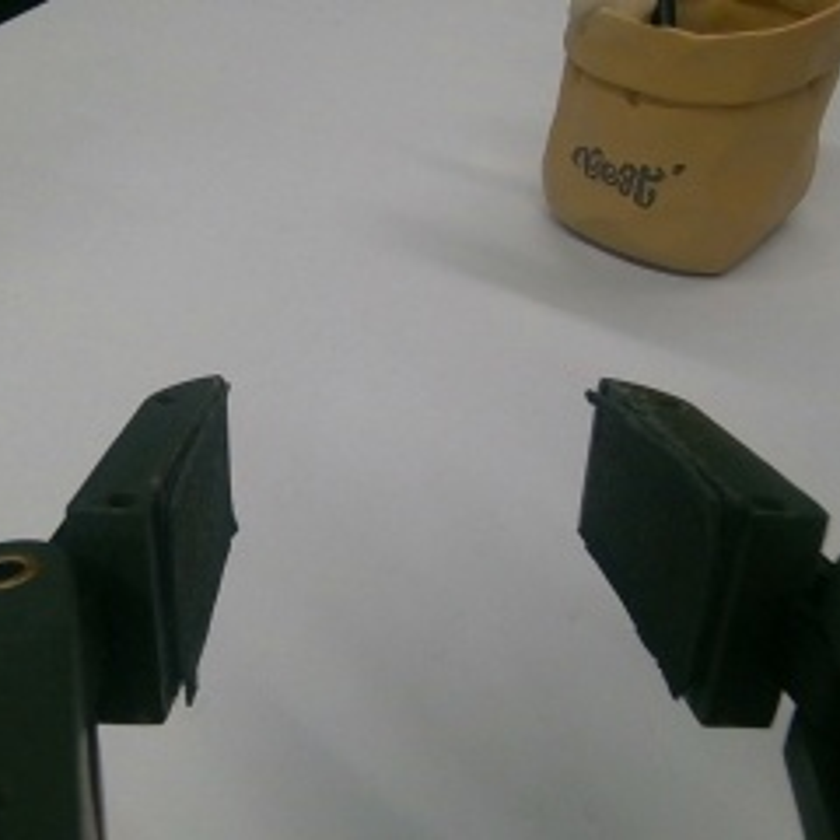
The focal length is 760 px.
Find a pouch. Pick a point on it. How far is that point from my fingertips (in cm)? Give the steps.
Where the fingertips would meet: pixel (408, 464), depth ≈ 11.2 cm
Pouch: pixel (680, 145), depth ≈ 21.5 cm
Forward = object depth − fingertip depth = 21.5 − 11.2 = 10.3 cm
Right of the fingertips ≈ 8.5 cm
Down from the fingertips ≈ -8.4 cm
Straight-line distance = √(forward² + right² + down²) = √(10.3² + 8.5² + (-8.4)²) = 15.8 cm
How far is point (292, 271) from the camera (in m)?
0.286
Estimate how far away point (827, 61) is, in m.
0.201
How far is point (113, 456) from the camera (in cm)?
8.3
